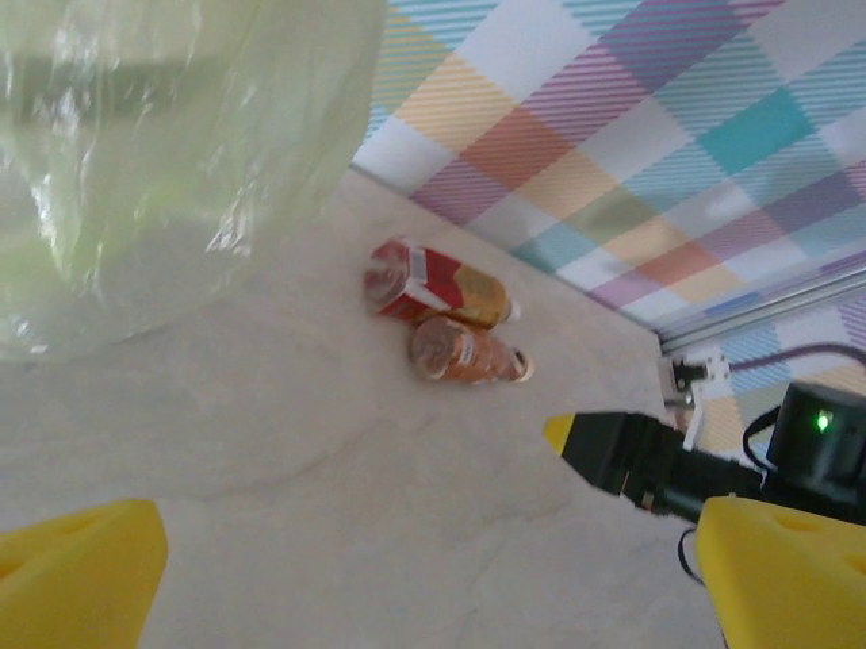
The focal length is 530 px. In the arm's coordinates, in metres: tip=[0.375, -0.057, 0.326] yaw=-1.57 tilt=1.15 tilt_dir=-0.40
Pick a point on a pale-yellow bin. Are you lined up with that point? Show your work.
Pale-yellow bin: pixel (164, 150)
Spot straight below the gripper: (65, 606)
Offset right in the image ≈ -0.054 m (measured in the arm's xy plane; from this camera angle, the point appears right of the landing spot)
Offset up in the image ≈ 0.095 m
Image right, in the arm's axes = (cos(yaw), sin(yaw)) = (cos(-1.57), sin(-1.57)) = (0.001, -1.000)
Image up, in the arm's axes = (-sin(yaw), cos(yaw)) = (1.000, 0.001)
Move = offset right * image right + offset up * image up = -0.054 * (0.001, -1.000) + 0.095 * (1.000, 0.001) = (0.095, 0.054) m
Target = tip + move = (0.375, -0.057) + (0.095, 0.054) = (0.470, -0.003) m
Distance to move = sqrt(0.095^2 + 0.054^2) = 0.109 m
Lined up (within 0.02 m)? 0.109 >= 0.02, so no
